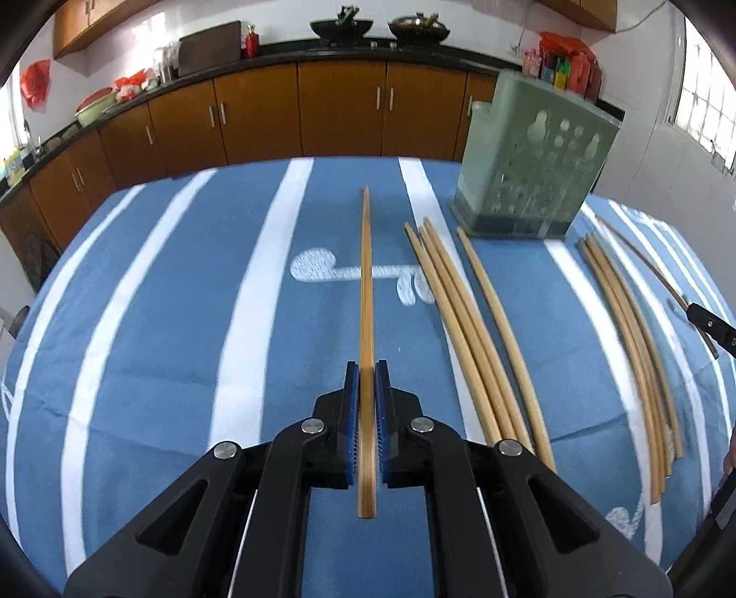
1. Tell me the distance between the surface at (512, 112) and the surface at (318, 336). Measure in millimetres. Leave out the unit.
191
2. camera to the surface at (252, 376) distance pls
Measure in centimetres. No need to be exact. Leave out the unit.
14
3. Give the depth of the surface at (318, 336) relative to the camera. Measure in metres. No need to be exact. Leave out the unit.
0.16
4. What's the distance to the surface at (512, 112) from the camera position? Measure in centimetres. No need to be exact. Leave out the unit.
14
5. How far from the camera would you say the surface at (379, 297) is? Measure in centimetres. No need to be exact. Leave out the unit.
18
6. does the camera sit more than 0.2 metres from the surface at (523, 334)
Nope
